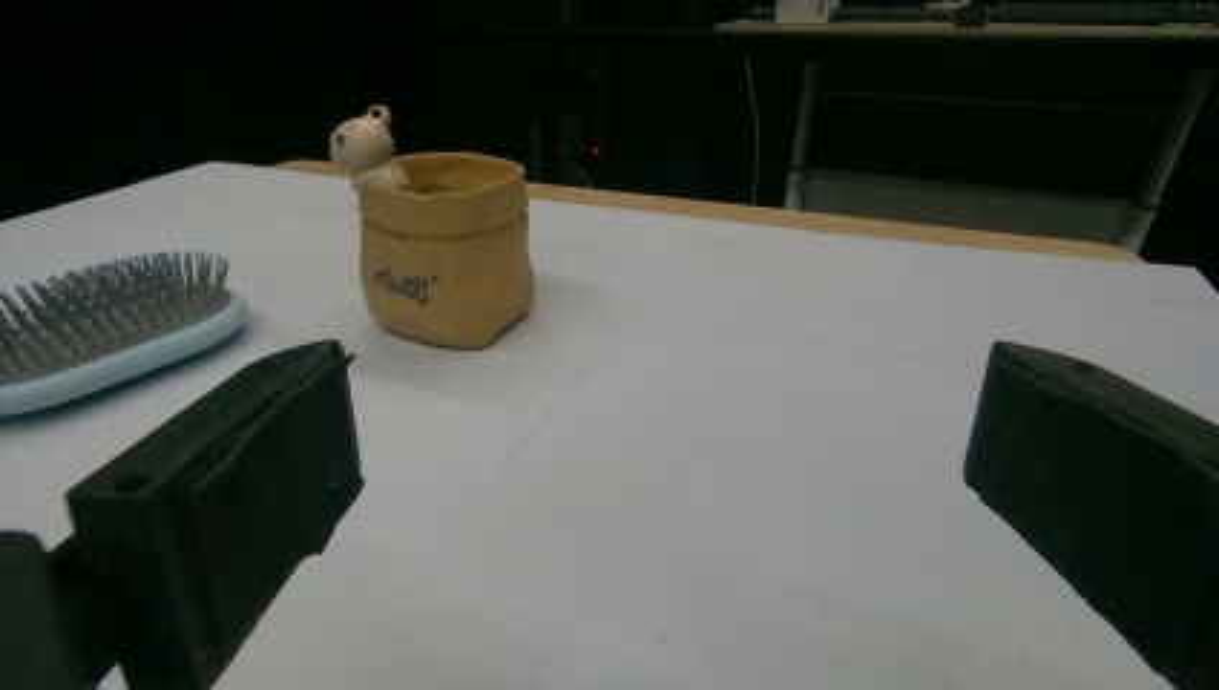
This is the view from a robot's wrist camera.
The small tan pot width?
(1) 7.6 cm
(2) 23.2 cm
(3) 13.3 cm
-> (1)
